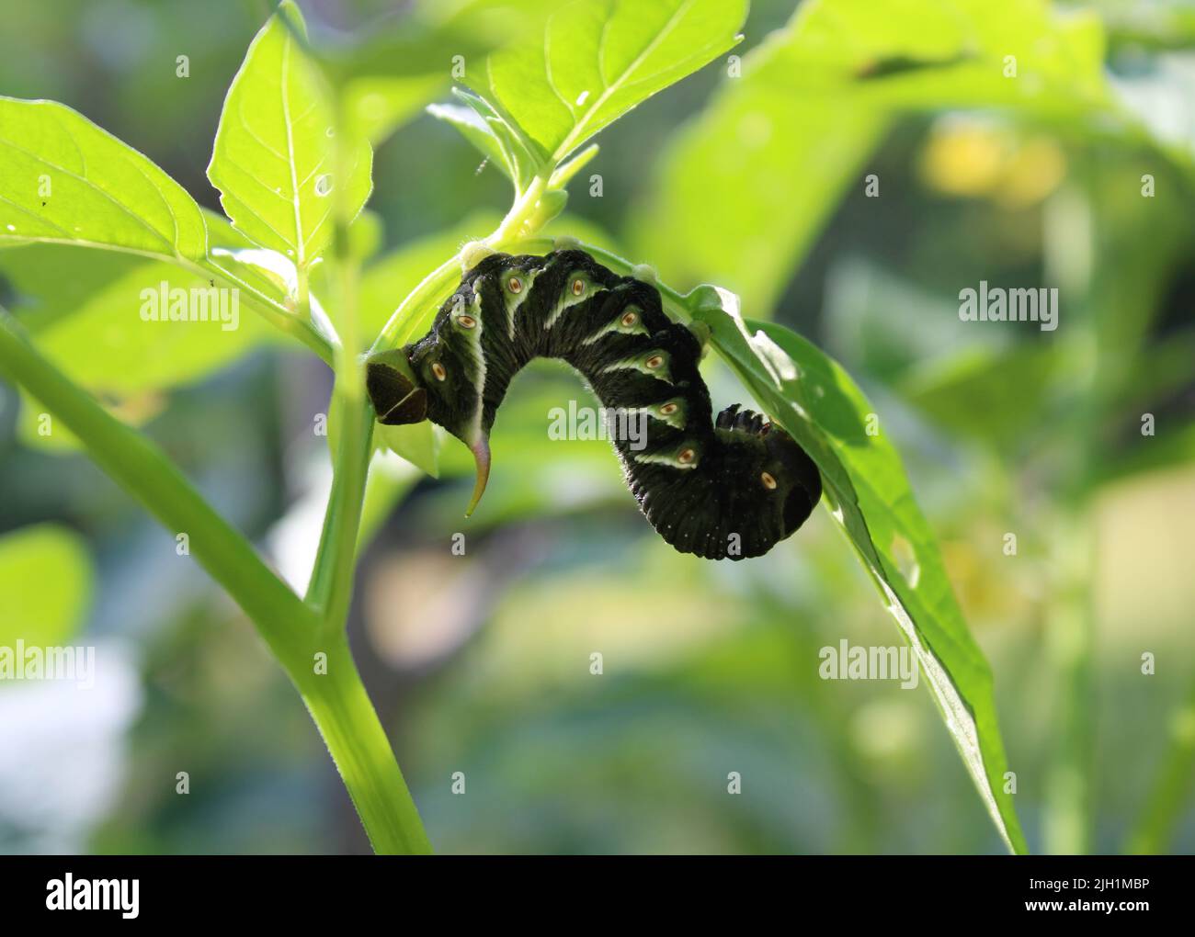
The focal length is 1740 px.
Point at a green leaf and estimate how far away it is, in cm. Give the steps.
Position in the image: (876, 530)
Opposite edges: (723, 291), (1024, 850)
Size in pixels = √((1024 - 723)² + (850 - 291)²) = 635 px
Real size ≈ 7.2 cm
Depth = focal length × real size / size in pixels = 1740 × 7.2 / 635 = 19.7 cm
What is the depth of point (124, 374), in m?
0.286
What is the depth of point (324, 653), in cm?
18.5
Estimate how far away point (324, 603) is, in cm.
18.5
